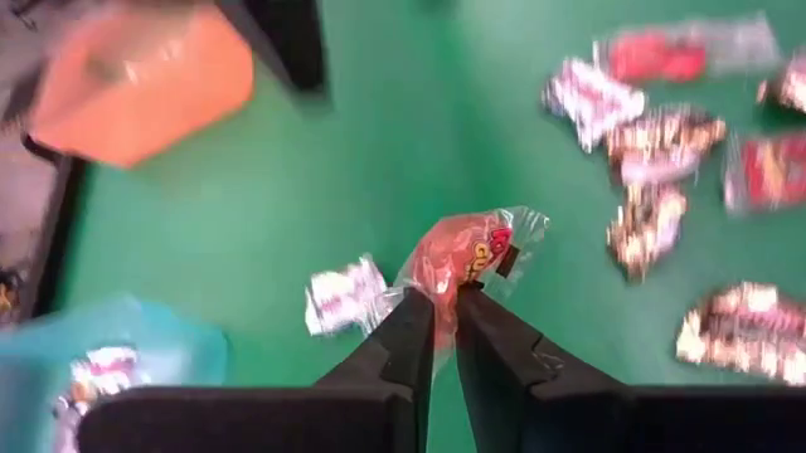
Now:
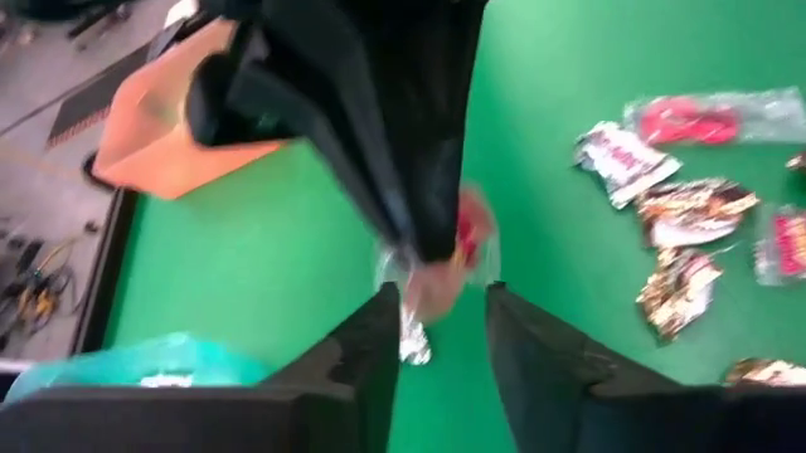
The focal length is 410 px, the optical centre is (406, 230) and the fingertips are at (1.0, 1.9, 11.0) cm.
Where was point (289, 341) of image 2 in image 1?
[248, 309]
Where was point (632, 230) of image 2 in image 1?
[601, 167]
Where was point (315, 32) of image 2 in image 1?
out of view
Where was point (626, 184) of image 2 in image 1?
[595, 121]
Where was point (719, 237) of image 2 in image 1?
[688, 169]
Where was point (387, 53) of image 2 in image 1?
out of view
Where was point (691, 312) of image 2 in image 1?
[659, 248]
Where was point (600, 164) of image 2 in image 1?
[568, 102]
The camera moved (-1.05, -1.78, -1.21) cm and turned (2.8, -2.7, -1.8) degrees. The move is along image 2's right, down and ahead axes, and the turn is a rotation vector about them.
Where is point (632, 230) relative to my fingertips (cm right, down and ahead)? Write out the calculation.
In image 1: (601, 167)
Lens distortion: small
With the camera's turn undone = (601, 167) rotated by (-2.8, 2.7, 1.8) degrees = (626, 193)
Shift in y = 193 - 230 = -37 px
Pixels from centre = 193 - 230 = -37 px
Depth = (focal length × move down - pixels from centre × move ahead) / shift = (410 × (-1.78) - (-37) × (-1.21)) / (-37) = (-729.8 - 44.77) / (-37) = -774.57 / (-37) = 20.9 cm
Right of the camera ≈ 11.7 cm
Down from the camera ≈ 0.0 cm
From the fingertips = (right, down, depth) - fingertips = (11.7, 0.0, 20.9) - (1.0, 1.9, 11.0) = (10.7, -1.9, 9.9) cm
Would the fingertips close on that exact spot? no
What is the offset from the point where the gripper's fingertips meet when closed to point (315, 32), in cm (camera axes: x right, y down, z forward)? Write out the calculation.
In image 1: out of view, so can't triangulate
Depth ≈ 9.8 cm
Right of the camera = (x - centre x) × depth / focal length = (315 - 406) × 9.8 / 410 = -2.2 cm
Down from the camera = (y - centre y) × depth / focal length = (32 - 230) × 9.8 / 410 = -4.7 cm
From the fingertips = (right, down, depth) - fingertips = (-2.2, -4.7, 9.8) - (1.0, 1.9, 11.0) = (-3.2, -6.6, -1.2) cm
Would the fingertips close on that exact spot? no
